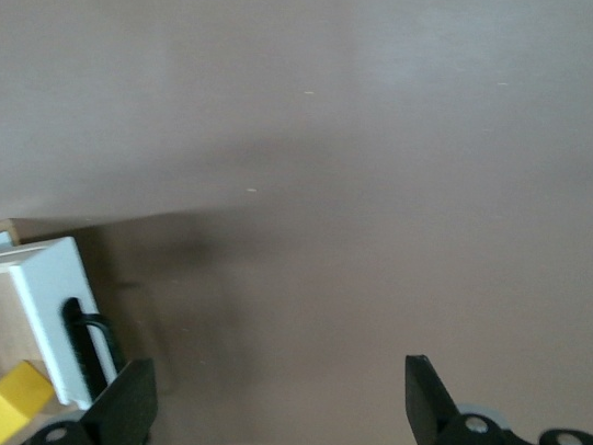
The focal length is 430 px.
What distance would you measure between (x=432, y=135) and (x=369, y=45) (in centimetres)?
12.2

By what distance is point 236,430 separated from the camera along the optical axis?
625 mm

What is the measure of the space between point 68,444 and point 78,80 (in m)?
0.505

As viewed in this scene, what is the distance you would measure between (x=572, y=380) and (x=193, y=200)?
54.1 cm

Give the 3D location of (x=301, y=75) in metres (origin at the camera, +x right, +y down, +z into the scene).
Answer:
(0.006, -0.167, 0.475)

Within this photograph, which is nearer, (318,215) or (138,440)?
(138,440)

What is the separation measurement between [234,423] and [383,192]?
1.304 ft

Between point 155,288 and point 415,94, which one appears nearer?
point 415,94

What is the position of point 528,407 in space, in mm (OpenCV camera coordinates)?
(310, 247, 561)

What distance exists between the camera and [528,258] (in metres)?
0.503

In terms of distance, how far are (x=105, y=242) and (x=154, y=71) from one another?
0.230m

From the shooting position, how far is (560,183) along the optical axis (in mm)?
474

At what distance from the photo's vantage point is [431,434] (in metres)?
0.117

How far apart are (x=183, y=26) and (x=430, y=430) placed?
0.482 meters

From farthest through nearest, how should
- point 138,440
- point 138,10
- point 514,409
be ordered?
point 514,409 → point 138,10 → point 138,440

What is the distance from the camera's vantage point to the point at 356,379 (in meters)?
0.578

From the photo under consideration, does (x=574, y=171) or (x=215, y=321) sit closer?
(x=574, y=171)

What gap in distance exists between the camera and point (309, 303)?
0.553 m

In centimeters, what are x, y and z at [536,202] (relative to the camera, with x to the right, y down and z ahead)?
(28.0, -2.4, 48.4)

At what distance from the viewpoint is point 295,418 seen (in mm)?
607

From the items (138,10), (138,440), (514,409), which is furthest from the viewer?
(514,409)

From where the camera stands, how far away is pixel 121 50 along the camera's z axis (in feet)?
1.608

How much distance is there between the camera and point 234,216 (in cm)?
53.2
